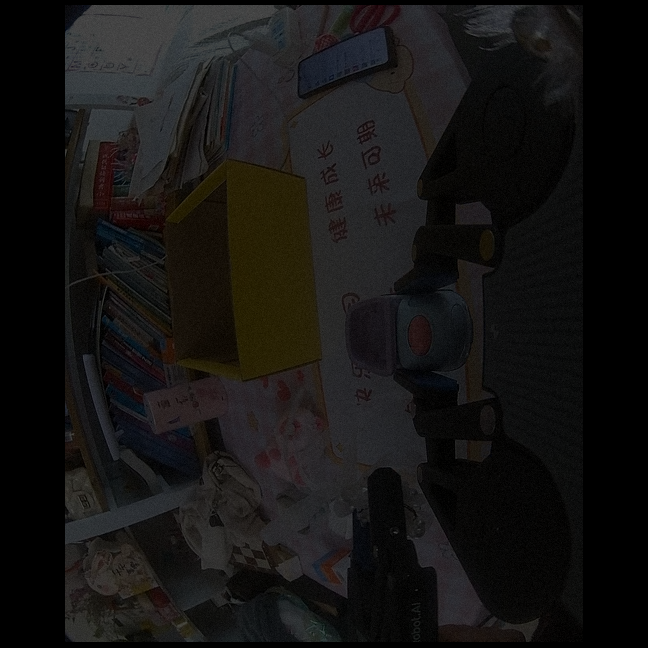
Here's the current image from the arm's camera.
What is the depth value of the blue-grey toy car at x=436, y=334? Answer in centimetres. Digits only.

11.7

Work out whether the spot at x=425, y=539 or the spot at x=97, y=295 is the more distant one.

spot at x=97, y=295

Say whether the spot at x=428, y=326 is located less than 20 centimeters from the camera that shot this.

Yep

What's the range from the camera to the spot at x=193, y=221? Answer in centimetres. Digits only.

43.9

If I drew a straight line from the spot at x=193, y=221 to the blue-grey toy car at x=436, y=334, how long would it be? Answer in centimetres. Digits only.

46.4

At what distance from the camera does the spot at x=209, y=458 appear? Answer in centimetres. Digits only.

59.5

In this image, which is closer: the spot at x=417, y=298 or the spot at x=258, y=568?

spot at x=417, y=298

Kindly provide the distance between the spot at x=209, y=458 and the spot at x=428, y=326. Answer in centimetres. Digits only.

63.9

